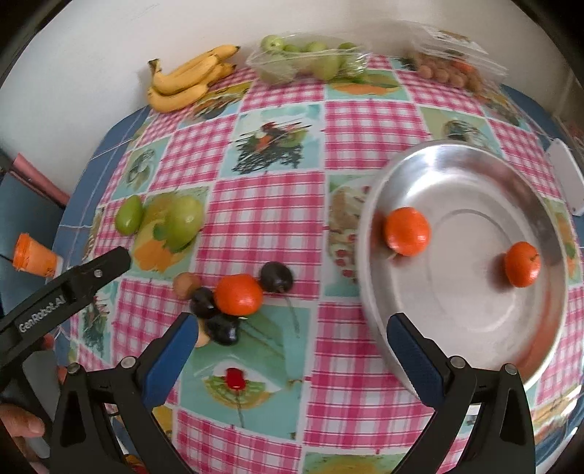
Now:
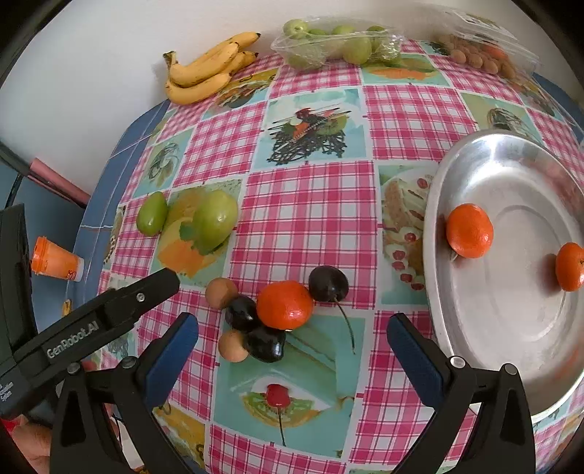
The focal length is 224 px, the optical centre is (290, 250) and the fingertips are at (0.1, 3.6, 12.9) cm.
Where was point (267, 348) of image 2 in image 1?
[224, 333]
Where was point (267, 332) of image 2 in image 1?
[224, 319]
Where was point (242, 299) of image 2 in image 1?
[204, 291]
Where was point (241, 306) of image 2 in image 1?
[202, 296]
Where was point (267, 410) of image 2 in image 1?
[227, 392]
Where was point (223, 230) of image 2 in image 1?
[190, 232]
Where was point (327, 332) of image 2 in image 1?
[276, 320]
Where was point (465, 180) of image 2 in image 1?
[407, 186]
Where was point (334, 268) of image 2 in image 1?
[282, 264]
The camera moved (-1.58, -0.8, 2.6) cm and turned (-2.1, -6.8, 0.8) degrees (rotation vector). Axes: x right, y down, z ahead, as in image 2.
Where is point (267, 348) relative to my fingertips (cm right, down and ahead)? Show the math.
Same point in image 1: (224, 333)
Lens distortion: small
Corrected for the turn = (224, 333) rotated by (2.1, 6.8, -0.8) degrees = (254, 322)
Shift in y = 322 - 348 = -26 px
Pixels from centre = 322 - 250 = 72 px
Depth = (focal length * move down - pixels from centre * move ahead) / shift = (224 * (-0.8) - 72 * 2.6) / (-26) = (-179.2 - 187.2) / (-26) = -366.4 / (-26) = 14.1 cm
Right of the camera ~ -1.6 cm
Down from the camera ~ 6.6 cm
From the fingertips = (right, down, depth) - fingertips = (-1.6, 6.6, 14.1) - (0.1, 3.6, 12.9) = (-1.7, 3.0, 1.2) cm
Between the fingers? no
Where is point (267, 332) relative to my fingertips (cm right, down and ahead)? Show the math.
Same point in image 1: (224, 319)
Lens distortion: small
Corrected for the turn = (224, 319) rotated by (2.1, 6.8, -0.8) degrees = (253, 309)
Shift in y = 309 - 332 = -23 px
Pixels from centre = 309 - 250 = 59 px
Depth = (focal length * move down - pixels from centre * move ahead) / shift = (224 * (-0.8) - 59 * 2.6) / (-23) = (-179.2 - 153.4) / (-23) = -332.6 / (-23) = 14.5 cm
Right of the camera ~ -1.6 cm
Down from the camera ~ 5.5 cm
From the fingertips = (right, down, depth) - fingertips = (-1.6, 5.5, 14.5) - (0.1, 3.6, 12.9) = (-1.7, 1.9, 1.6) cm
Between the fingers? no
